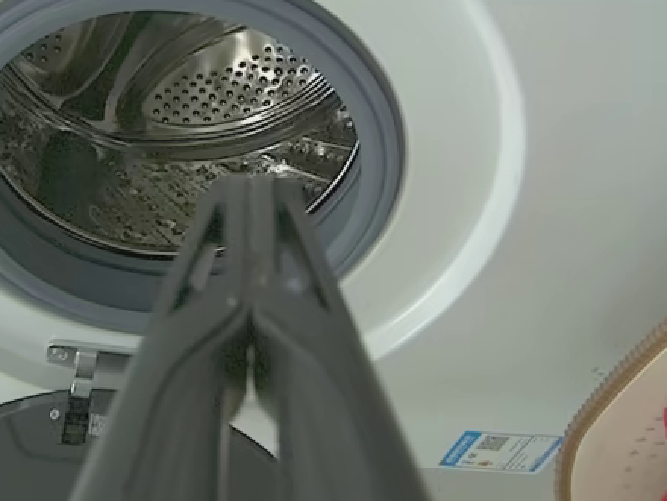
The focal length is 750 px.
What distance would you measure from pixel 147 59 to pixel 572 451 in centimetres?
60.6

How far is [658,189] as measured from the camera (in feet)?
1.87

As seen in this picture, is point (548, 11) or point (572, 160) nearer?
point (548, 11)

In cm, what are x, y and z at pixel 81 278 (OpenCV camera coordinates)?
(-21.3, 2.4, 61.8)

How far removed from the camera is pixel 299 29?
1.474 ft

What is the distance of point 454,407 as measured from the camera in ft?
2.44

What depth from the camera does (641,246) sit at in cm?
61.2

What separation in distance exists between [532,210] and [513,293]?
0.09 m

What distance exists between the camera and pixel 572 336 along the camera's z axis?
2.243 ft

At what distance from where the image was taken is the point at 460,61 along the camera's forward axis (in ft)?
1.59

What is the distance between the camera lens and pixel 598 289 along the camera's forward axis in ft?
2.10

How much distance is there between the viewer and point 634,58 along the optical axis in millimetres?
483

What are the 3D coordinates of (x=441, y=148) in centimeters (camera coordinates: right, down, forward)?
(7.4, -7.3, 53.5)

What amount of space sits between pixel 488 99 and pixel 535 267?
0.16 meters

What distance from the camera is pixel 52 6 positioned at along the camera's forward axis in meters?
0.42

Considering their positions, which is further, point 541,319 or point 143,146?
point 143,146

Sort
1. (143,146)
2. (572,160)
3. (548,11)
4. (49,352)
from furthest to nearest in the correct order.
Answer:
(143,146) → (49,352) → (572,160) → (548,11)

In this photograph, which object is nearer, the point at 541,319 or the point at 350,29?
the point at 350,29

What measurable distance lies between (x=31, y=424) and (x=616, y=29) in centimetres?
51.6

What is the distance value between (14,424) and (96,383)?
0.07 meters

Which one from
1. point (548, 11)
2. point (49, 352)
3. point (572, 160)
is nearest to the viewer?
point (548, 11)

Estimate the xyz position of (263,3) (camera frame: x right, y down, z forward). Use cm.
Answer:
(-4.2, -14.7, 43.4)

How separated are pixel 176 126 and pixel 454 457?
1.652 ft
